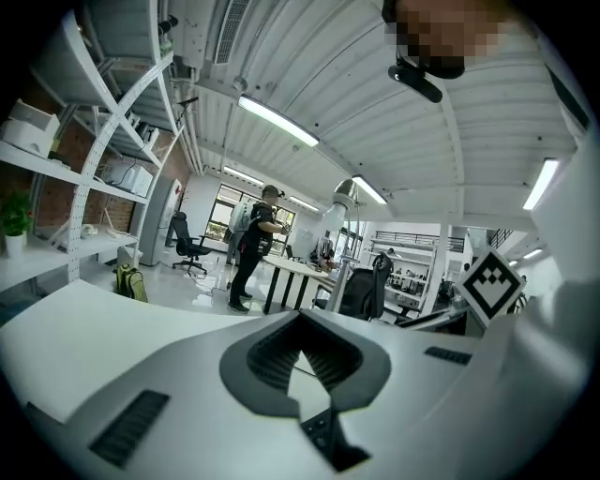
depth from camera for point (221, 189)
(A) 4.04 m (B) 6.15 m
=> (A) 4.04 m
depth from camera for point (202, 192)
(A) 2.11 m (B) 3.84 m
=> (B) 3.84 m
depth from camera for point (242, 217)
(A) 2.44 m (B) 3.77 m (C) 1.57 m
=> (C) 1.57 m
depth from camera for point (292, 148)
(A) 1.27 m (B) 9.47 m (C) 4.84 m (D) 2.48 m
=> (D) 2.48 m
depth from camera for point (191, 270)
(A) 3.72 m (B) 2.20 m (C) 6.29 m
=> (B) 2.20 m
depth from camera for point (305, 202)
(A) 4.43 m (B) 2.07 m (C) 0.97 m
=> (A) 4.43 m
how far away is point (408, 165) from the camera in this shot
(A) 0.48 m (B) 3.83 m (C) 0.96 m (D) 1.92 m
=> (D) 1.92 m
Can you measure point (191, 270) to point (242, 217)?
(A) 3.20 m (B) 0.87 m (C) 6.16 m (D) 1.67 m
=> (D) 1.67 m
